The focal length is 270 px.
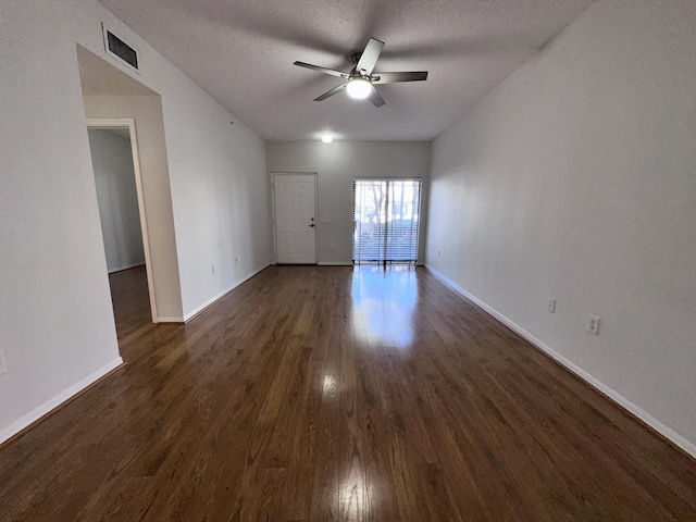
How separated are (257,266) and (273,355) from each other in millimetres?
3278

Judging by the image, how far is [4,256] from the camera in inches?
51.6

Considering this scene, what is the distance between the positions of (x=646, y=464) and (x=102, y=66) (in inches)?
157

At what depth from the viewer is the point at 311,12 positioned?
190cm

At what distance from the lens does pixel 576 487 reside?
1.11 metres

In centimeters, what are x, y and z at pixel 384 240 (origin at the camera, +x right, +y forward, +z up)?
(81, 590, 45)

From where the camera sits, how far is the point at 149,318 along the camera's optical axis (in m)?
2.92

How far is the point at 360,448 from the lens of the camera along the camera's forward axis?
1296mm

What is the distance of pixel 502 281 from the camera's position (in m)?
2.87

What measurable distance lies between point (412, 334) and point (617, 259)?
1554 mm

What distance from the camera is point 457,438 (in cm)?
136

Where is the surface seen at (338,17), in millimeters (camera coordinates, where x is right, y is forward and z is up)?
(-68, 1953, 1789)

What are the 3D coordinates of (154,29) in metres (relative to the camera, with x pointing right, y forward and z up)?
(-1.51, 2.08, 1.81)

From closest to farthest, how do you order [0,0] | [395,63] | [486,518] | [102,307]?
[486,518], [0,0], [102,307], [395,63]

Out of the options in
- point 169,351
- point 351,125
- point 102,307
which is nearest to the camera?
point 102,307

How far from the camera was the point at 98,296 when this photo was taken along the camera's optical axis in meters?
1.83

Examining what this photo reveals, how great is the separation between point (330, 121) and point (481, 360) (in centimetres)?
389

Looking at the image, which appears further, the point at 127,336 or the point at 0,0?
the point at 127,336

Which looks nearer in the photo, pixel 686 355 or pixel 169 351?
pixel 686 355

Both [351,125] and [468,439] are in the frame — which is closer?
[468,439]

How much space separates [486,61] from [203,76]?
2.84 metres

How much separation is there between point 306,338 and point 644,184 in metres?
2.53

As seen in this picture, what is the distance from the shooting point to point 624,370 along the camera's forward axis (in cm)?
159
